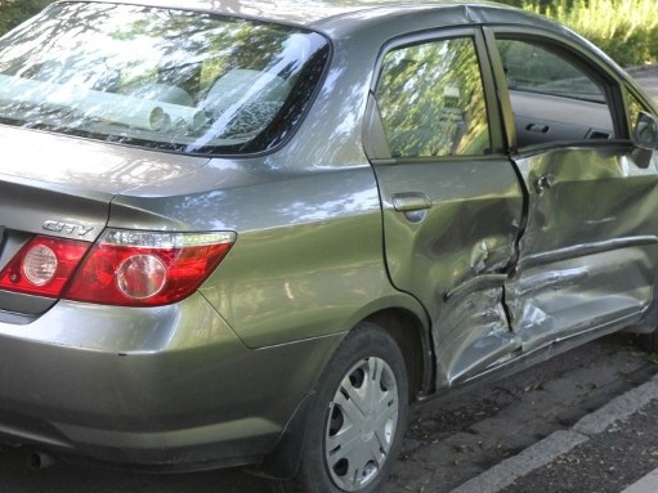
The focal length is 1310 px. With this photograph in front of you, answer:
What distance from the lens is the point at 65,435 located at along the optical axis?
3680 millimetres

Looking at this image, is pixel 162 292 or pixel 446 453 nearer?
pixel 162 292

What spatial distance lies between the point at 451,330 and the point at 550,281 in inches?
31.3

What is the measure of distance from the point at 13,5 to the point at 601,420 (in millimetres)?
15100

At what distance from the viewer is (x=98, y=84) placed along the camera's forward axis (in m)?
4.42

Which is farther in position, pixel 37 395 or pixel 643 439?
pixel 643 439

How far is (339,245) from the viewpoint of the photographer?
4063 millimetres

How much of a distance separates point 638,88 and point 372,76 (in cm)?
212

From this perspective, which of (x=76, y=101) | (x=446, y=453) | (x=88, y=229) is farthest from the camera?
(x=446, y=453)

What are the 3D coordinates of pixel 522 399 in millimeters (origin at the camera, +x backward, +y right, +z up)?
(-5959, 861, -683)

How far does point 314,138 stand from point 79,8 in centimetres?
142

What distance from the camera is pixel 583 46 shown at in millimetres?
5743

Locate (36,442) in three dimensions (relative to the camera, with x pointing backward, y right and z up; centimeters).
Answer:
(-374, -84, -56)

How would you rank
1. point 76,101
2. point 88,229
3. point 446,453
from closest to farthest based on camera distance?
point 88,229 → point 76,101 → point 446,453

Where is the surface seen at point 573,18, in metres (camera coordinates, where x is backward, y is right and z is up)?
(-23.93, 4.42, 4.13)

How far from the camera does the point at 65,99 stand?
436 centimetres

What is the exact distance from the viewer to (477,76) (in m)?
5.00

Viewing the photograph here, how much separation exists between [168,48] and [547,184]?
162 cm

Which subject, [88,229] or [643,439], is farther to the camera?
[643,439]

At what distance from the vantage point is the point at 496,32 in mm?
5152

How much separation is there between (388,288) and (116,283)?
104cm

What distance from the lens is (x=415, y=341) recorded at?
4.60m

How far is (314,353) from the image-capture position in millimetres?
4001
